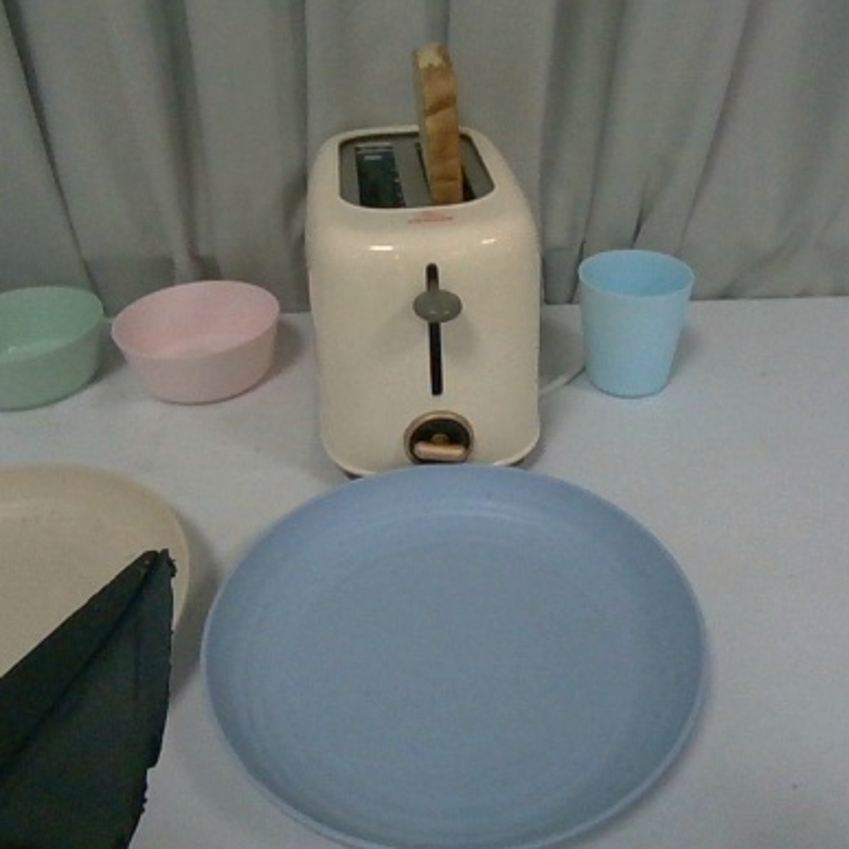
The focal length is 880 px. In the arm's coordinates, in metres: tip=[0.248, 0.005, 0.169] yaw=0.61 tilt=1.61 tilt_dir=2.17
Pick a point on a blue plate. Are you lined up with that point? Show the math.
Blue plate: pixel (450, 657)
Where the gripper would land, going straight down: below the image
Gap right in the image ≈ -0.003 m
Gap up in the image ≈ 0.217 m
Image right, in the arm's axes = (cos(yaw), sin(yaw)) = (cos(0.61), sin(0.61)) = (0.820, 0.573)
Image up, in the arm's axes = (-sin(yaw), cos(yaw)) = (-0.573, 0.820)
Move = gap right × image right + gap up × image up = -0.003 × (0.820, 0.573) + 0.217 × (-0.573, 0.820) = (-0.127, 0.176) m
Target = tip + move = (0.248, 0.005) + (-0.127, 0.176) = (0.121, 0.181) m
Length of the move = √((-0.127)² + 0.176²) = 0.217 m
Lined up (within 0.02 m)? 0.217 ≥ 0.02, so no
